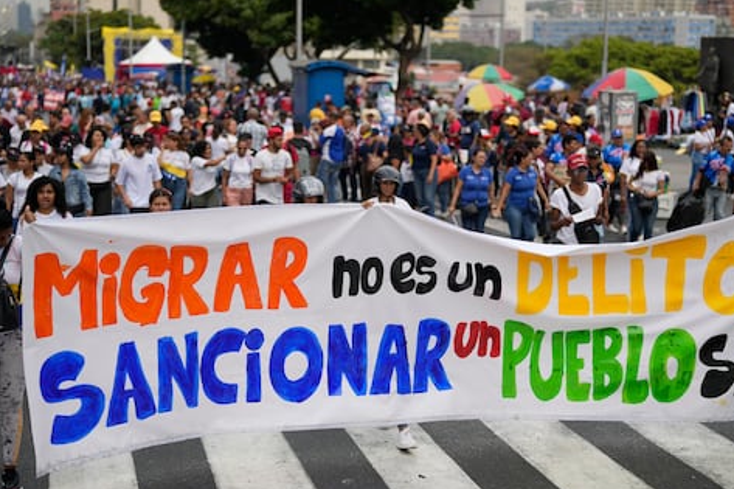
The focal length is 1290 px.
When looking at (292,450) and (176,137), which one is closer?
(292,450)

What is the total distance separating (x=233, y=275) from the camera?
7558mm

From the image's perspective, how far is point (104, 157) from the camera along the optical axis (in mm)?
15382

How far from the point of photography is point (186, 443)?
841 centimetres

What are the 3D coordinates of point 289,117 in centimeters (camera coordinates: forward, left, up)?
(3084, 186, 305)

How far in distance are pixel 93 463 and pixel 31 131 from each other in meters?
8.48

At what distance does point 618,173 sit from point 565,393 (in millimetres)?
10764

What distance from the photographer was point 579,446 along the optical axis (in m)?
8.44

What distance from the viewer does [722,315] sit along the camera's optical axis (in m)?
8.05

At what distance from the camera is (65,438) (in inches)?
279

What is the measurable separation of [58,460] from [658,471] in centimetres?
361

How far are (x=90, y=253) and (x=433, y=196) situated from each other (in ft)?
37.9

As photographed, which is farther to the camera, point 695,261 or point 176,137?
point 176,137

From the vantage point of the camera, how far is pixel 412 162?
18.5 metres

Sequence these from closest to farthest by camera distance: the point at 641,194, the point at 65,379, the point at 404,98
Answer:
the point at 65,379 → the point at 641,194 → the point at 404,98

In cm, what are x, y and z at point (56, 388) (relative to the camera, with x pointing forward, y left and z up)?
(709, 171, -79)

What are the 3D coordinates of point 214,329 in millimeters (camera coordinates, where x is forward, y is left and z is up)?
(7507, 887, -498)

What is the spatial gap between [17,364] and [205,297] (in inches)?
44.7

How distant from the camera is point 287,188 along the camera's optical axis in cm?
1662

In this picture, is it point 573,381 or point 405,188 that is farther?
point 405,188

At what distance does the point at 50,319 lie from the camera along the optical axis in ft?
23.4

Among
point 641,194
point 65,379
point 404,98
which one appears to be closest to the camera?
point 65,379

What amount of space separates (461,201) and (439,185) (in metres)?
4.92
